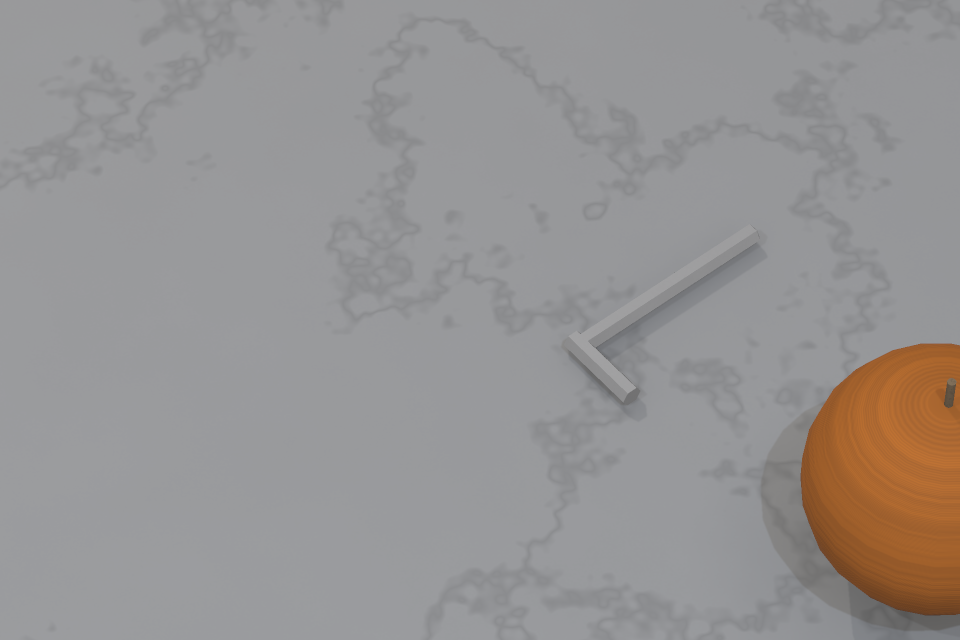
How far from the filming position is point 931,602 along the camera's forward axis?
1.10 m

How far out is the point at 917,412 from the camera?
109.0 cm

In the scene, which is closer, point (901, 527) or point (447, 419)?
point (901, 527)

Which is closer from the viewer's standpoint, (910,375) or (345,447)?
(910,375)

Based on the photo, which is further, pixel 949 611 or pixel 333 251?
pixel 333 251

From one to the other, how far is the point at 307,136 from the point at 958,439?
26.0 centimetres

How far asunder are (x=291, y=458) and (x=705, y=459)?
0.12m

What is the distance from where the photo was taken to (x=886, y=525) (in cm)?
108.7

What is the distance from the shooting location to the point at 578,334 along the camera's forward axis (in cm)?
118.8

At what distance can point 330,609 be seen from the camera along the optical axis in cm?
113.5

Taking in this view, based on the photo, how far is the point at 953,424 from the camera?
1.09m

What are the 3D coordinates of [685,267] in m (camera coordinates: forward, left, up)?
(1.204, -0.062, 0.016)

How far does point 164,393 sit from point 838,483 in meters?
0.21

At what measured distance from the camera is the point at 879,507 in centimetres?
108.6

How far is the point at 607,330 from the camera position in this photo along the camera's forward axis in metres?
1.19

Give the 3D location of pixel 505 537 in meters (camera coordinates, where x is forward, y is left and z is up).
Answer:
(1.150, -0.007, -0.063)

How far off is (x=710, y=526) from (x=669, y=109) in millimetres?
160
